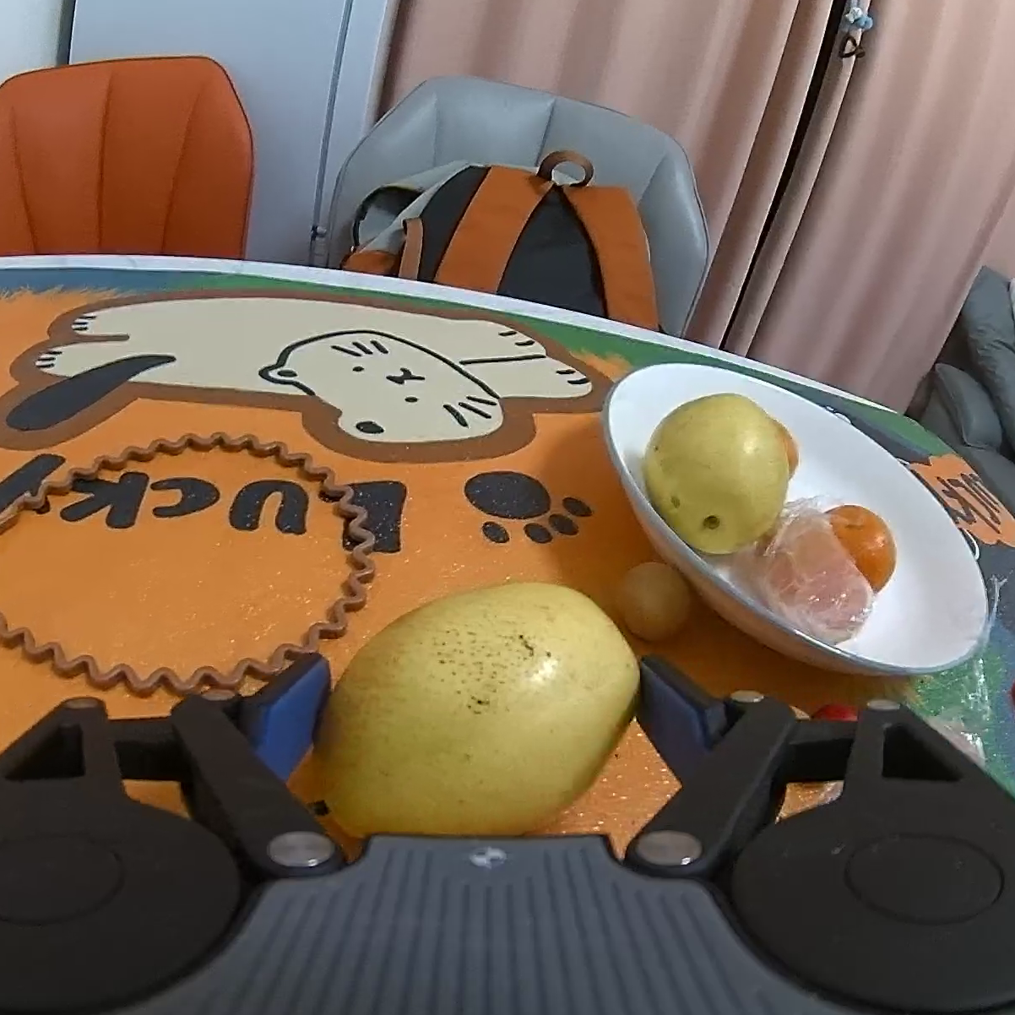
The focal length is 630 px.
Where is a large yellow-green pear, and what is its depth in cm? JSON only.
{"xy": [484, 709], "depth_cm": 11.3}
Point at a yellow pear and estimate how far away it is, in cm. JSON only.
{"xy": [713, 469], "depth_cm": 21.5}
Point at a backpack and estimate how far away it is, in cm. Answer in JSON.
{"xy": [517, 232], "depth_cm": 64.5}
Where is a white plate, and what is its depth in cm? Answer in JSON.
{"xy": [925, 625], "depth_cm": 22.7}
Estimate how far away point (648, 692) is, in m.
0.130
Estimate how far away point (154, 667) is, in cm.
16.5
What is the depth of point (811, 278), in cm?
143.7
